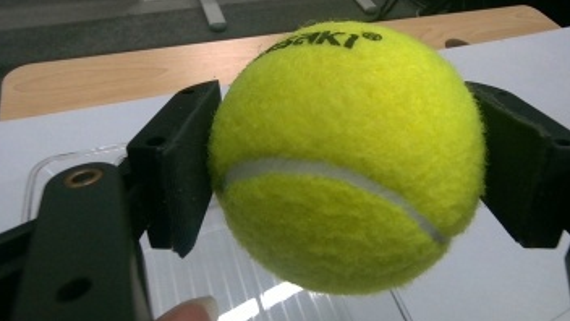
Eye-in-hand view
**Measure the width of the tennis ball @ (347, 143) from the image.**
The breadth of the tennis ball @ (347, 143) is about 68 millimetres.

